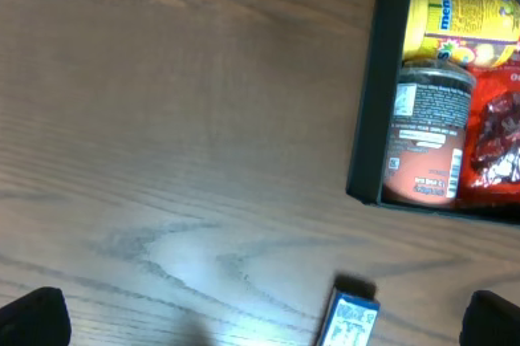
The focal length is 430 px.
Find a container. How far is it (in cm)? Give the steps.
Position in the image: (437, 85)
Edge pixels: (417, 201), (440, 60)
Apparent size = √((440 − 417)² + (201 − 60)²) = 143 px
Actual size ≈ 10.3 cm
Distance = focal length × actual size / apparent size = 430 × 10.3 / 143 = 31.0 cm
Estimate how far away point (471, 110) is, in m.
0.359
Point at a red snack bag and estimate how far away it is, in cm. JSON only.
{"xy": [519, 171], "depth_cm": 33.5}
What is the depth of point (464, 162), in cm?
35.3
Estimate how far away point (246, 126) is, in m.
0.378
